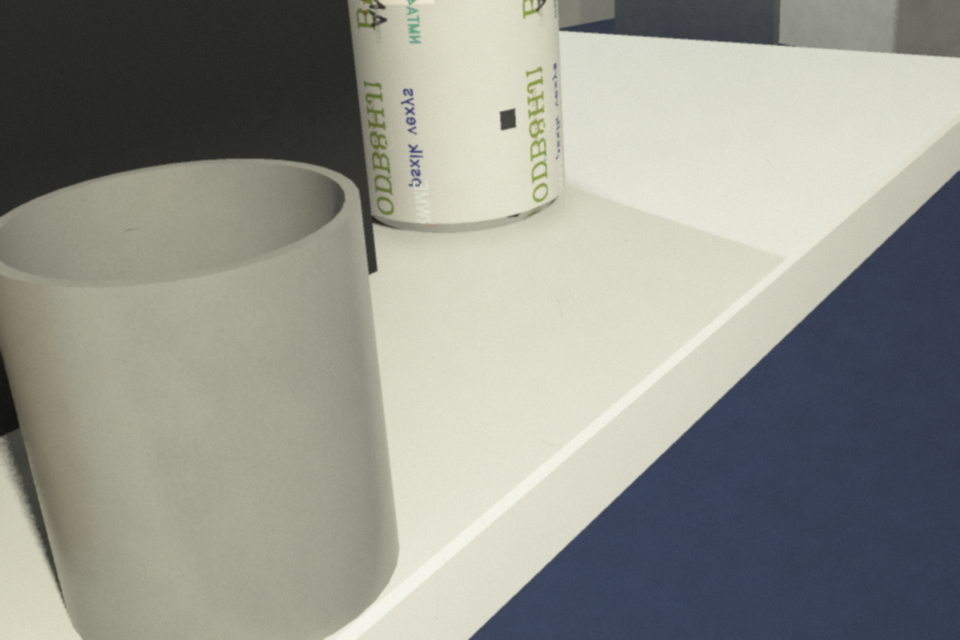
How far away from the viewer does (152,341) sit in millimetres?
219

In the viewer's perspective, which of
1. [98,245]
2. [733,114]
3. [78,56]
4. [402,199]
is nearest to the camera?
[98,245]

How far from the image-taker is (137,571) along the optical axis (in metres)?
0.241

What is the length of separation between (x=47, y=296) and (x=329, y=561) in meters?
0.078

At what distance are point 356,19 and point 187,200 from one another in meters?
0.189

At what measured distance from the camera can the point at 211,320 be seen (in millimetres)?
220

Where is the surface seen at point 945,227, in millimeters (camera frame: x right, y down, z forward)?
(897, -178, 2361)

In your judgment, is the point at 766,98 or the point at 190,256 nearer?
the point at 190,256

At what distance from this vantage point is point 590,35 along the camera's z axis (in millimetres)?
803

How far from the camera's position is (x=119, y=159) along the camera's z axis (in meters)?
0.357

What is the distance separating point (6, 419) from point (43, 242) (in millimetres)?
104

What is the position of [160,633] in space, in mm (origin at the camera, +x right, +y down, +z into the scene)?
(-64, 63, 247)

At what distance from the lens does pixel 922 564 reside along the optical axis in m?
1.406

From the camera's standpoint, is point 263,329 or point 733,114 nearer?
point 263,329

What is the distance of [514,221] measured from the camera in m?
0.482

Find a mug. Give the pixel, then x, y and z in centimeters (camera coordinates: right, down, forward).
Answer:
(202, 399), at (-5.1, 1.5, 22.6)

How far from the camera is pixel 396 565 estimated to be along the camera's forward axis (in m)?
0.279

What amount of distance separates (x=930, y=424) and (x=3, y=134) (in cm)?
156.5
